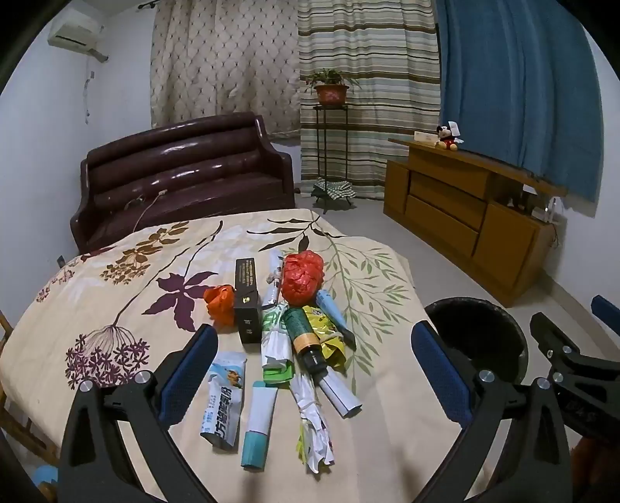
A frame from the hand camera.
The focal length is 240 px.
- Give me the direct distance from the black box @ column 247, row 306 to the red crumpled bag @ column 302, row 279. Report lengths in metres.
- I get 0.081m.
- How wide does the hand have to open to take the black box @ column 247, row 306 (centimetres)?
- Approximately 2.5cm.
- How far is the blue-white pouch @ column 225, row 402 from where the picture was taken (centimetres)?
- Estimated at 15.9cm.
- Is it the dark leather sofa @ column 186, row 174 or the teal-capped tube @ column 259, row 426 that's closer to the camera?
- That would be the teal-capped tube.
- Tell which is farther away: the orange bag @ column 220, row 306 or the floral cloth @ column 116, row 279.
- The floral cloth.
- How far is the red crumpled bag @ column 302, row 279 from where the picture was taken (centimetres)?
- It's 27.4cm away.
